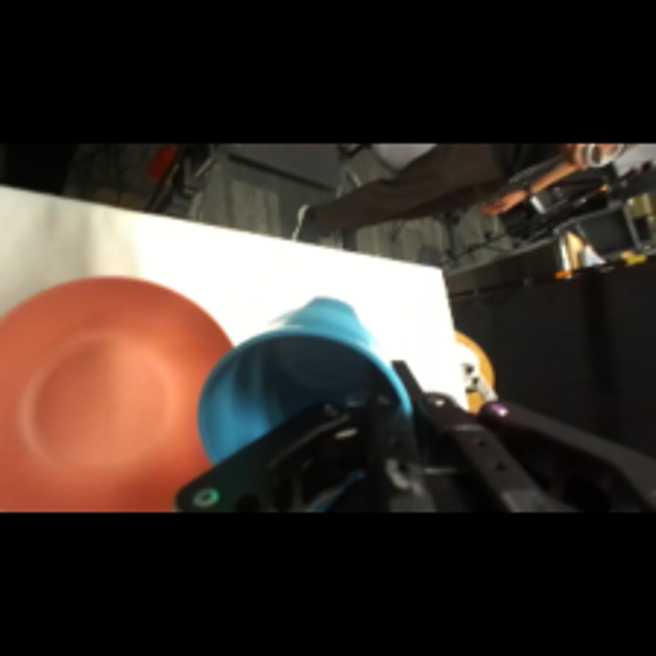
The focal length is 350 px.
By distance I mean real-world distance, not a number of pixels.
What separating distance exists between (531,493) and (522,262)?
171.2 centimetres

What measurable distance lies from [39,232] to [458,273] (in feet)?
5.743

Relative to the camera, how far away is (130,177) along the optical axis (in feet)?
3.763

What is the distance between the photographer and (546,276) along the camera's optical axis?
4.435 feet

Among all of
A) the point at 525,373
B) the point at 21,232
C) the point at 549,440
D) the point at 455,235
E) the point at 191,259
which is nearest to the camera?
the point at 549,440

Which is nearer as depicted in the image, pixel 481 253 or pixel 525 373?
pixel 525 373

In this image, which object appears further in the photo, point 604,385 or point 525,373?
point 525,373

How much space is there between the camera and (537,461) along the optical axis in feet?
0.339

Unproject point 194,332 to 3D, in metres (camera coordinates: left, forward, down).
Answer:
(0.117, 0.309, 0.000)

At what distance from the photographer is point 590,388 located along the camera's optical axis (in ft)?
3.791

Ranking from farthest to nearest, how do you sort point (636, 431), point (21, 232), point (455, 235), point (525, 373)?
point (455, 235)
point (525, 373)
point (636, 431)
point (21, 232)

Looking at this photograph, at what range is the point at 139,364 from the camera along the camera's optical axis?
29.4 centimetres

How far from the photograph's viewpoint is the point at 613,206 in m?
2.264

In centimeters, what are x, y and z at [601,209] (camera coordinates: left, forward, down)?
(-181.6, 236.0, -82.3)

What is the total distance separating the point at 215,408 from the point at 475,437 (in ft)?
0.284

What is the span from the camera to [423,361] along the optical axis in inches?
22.56

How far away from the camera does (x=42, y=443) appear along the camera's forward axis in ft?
0.792

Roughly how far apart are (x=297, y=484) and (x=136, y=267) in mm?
285

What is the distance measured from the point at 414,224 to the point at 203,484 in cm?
231.0

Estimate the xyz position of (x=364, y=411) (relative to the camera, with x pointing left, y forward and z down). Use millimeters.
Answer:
(-12, 116, 26)

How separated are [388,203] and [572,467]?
1.430 meters

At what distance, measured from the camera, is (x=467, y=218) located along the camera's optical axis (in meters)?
2.615

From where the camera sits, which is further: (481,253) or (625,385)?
(481,253)
